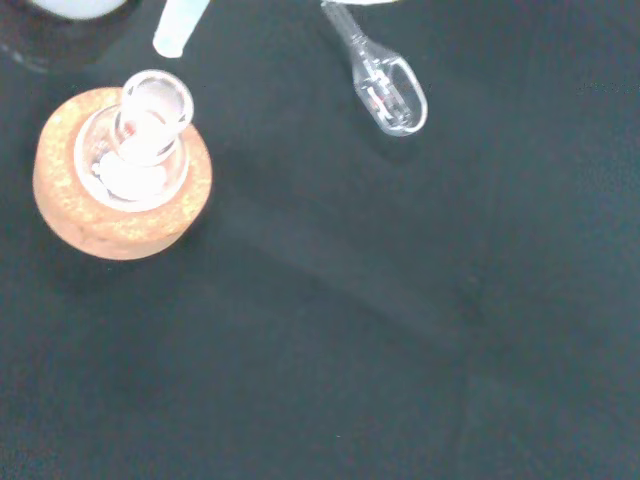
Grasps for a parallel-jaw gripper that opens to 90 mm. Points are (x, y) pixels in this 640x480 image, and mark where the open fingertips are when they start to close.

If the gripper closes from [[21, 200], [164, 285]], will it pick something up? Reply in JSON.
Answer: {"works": false, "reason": "slips"}

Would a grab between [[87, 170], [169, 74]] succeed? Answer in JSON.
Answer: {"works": true}

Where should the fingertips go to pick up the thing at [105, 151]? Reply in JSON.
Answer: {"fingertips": [[71, 74], [216, 179]]}

